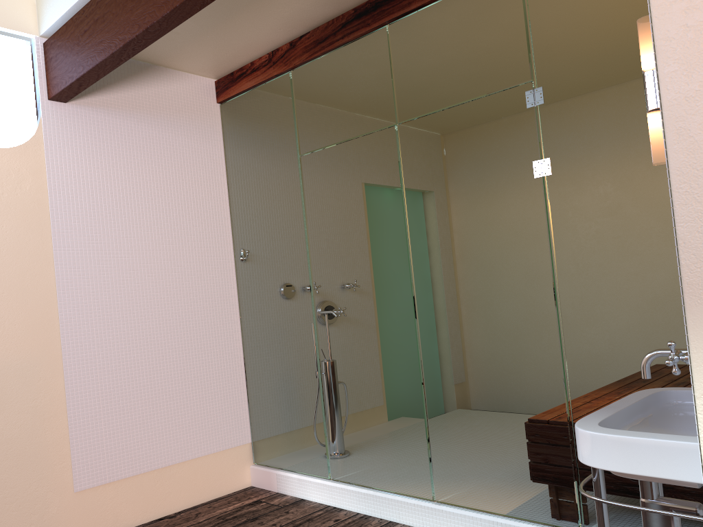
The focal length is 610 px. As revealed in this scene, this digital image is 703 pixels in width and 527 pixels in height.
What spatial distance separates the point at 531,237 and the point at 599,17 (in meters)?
0.83

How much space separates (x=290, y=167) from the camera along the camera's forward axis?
3.36 m

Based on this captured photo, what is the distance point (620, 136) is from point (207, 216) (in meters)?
2.35

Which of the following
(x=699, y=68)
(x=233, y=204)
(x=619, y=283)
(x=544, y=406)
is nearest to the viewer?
(x=699, y=68)

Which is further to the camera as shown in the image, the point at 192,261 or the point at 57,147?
the point at 192,261

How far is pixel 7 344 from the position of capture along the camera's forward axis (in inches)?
110

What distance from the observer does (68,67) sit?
2.86m

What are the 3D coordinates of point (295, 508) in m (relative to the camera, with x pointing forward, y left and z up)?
(3.28, 0.30, -1.19)

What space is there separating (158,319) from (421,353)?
1.49 meters

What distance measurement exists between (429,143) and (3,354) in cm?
216

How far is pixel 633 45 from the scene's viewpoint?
7.00 feet

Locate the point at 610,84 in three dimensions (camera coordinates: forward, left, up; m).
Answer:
(2.19, -0.93, 0.73)

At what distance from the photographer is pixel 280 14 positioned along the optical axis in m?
3.04

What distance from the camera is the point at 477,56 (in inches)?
101

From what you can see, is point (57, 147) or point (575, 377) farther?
point (57, 147)

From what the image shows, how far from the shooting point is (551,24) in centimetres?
234

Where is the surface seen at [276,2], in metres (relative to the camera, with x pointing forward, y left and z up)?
(2.92, 0.36, 1.37)

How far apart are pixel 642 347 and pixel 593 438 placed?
35.2 inches

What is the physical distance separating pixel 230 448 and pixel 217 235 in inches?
50.4

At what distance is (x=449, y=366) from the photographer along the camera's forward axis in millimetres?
2709

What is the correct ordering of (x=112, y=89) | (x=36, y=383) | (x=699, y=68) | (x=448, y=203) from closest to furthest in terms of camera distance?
(x=699, y=68), (x=448, y=203), (x=36, y=383), (x=112, y=89)

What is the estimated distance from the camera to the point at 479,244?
2566mm

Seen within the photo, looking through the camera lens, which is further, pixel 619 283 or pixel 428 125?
pixel 428 125
